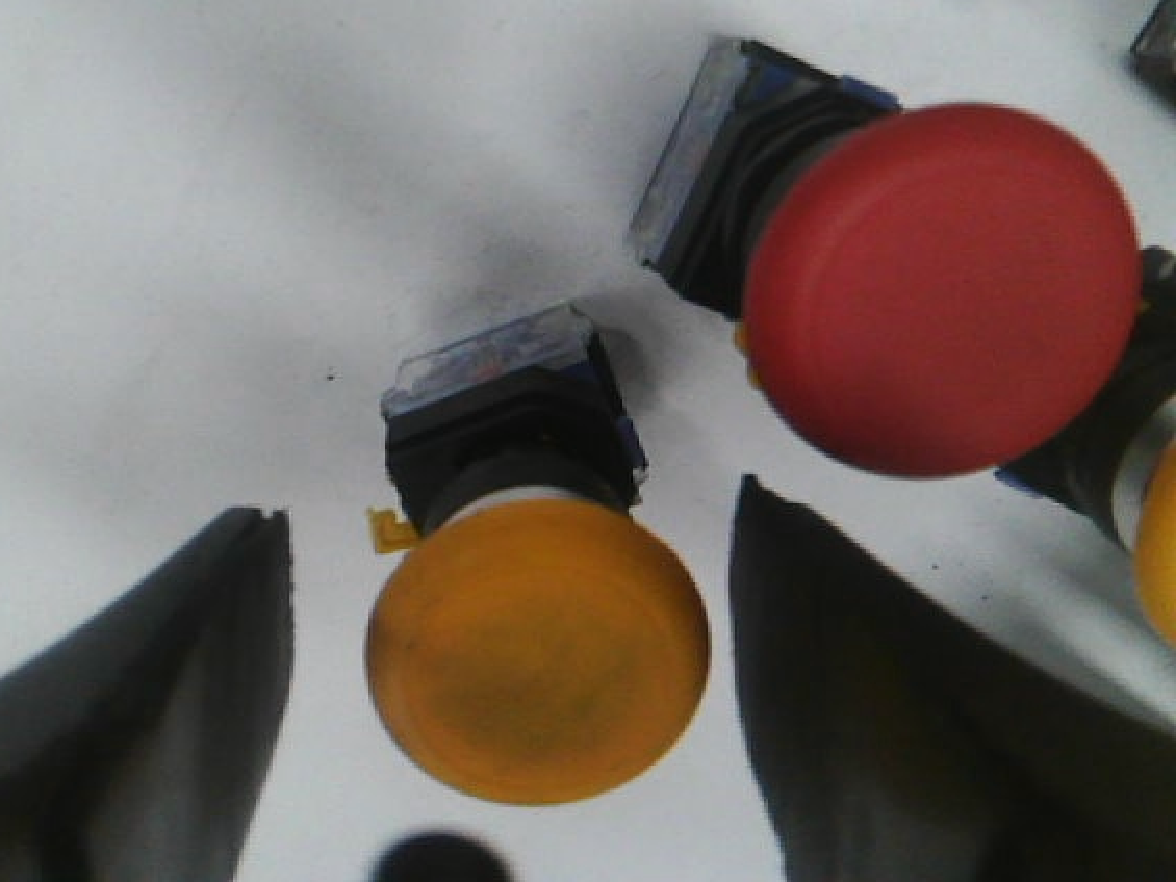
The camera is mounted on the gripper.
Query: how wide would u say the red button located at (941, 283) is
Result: That'd be about 3.7 centimetres.
